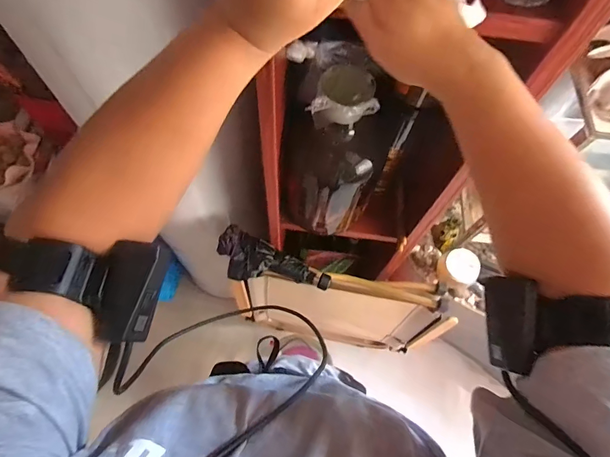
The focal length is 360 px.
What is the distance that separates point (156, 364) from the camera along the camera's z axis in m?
1.187

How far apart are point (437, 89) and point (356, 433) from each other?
0.863 ft

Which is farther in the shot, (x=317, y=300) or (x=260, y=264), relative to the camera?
(x=317, y=300)

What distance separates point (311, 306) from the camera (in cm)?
117.4

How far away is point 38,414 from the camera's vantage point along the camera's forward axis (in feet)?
0.654

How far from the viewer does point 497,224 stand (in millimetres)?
284

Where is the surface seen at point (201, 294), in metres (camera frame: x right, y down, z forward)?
(-0.426, 0.271, 1.502)

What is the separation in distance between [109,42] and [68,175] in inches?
12.91

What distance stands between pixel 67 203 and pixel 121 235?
3.9 centimetres

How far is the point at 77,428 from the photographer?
8.68 inches

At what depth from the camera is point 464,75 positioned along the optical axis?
0.872ft

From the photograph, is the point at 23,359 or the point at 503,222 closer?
the point at 23,359

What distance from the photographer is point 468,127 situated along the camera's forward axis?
0.279 metres

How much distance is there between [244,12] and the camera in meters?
0.225

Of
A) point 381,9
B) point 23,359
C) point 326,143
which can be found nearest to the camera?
point 23,359

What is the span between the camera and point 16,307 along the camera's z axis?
8.49 inches

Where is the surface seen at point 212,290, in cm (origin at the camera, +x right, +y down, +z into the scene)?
(-38.7, 25.8, 151.9)

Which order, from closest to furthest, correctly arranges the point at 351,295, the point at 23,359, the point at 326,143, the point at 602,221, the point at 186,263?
the point at 23,359, the point at 602,221, the point at 326,143, the point at 351,295, the point at 186,263

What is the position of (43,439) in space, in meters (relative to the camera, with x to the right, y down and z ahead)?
(-0.143, 0.115, 0.199)

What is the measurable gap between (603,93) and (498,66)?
55.1 cm

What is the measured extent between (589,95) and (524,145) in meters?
0.548

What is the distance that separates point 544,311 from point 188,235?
1.274m

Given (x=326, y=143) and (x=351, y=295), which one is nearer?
(x=326, y=143)
